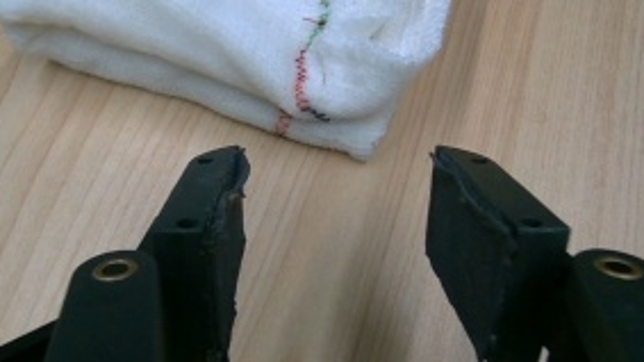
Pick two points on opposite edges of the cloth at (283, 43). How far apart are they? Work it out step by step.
True span ≈ 13.2 cm
Edge pixels: (12, 43), (440, 43)
Span in the image = 440 − 12 = 428 px
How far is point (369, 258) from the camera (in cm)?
13.4
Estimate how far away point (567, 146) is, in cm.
14.7
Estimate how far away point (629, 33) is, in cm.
16.5
